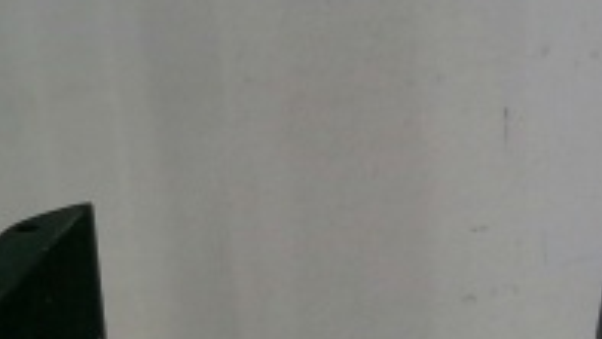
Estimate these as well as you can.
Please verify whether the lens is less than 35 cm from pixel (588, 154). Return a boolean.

true

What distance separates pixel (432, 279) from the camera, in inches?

9.9 in

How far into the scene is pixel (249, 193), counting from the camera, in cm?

23.0 cm

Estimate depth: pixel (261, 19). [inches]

8.8 in

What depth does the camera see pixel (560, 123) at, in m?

0.257 m

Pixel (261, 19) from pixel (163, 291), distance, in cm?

9.8 cm

